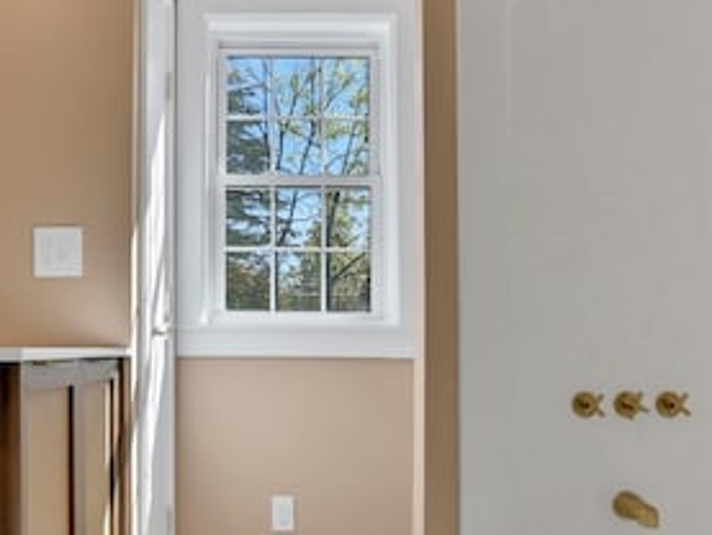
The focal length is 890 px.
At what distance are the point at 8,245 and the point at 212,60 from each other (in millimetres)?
1389

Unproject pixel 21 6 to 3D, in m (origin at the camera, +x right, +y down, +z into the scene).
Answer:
(-0.88, -0.68, 2.38)

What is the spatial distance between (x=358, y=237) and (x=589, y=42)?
148 cm

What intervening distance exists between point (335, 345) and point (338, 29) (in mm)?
1198

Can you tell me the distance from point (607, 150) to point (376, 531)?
1.74 metres

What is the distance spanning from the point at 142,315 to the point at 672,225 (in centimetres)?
138

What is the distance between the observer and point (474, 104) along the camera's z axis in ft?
6.96

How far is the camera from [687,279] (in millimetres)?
2116

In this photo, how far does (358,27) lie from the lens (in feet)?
11.5

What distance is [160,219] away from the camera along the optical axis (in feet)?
9.62

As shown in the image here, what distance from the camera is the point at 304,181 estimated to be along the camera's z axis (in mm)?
3475

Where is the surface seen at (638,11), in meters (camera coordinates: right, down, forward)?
(0.63, -0.57, 2.18)

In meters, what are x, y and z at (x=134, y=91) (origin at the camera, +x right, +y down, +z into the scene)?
(-0.59, -0.46, 2.41)

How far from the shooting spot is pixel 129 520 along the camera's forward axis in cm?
224

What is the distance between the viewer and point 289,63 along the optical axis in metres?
3.54

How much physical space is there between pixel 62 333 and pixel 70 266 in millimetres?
177

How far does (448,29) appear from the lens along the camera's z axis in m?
2.17

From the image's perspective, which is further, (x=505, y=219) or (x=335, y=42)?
(x=335, y=42)

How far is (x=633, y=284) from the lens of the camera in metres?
2.10

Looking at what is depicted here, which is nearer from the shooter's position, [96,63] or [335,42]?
[96,63]
